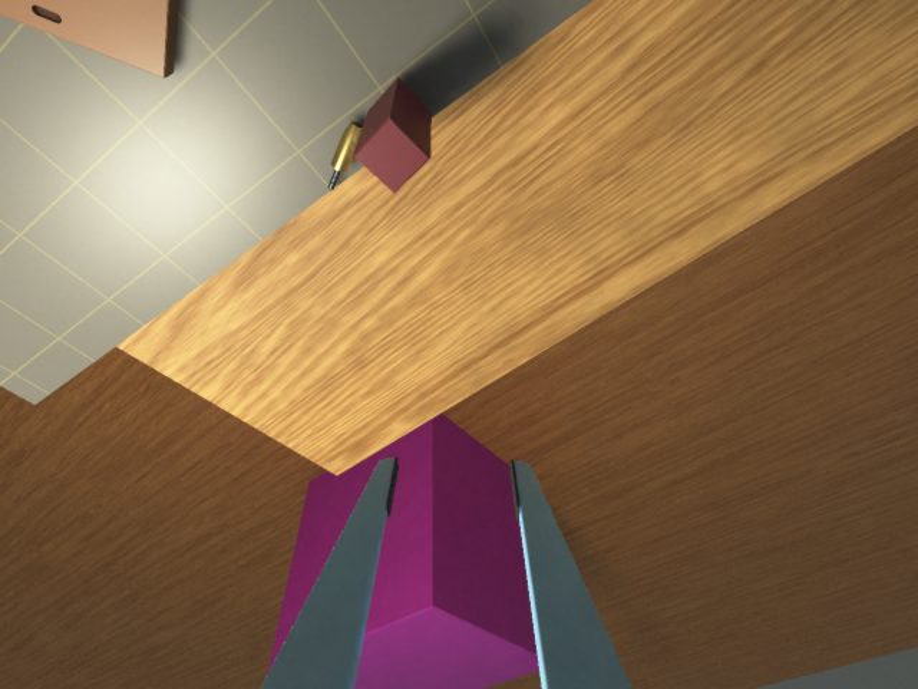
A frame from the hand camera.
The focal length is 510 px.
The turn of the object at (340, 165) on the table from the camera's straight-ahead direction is 32°.
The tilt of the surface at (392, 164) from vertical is 90°.
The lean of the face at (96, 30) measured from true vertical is 90°.
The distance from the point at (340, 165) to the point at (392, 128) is 3 inches.
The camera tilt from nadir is 40°.
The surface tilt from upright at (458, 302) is 90°.
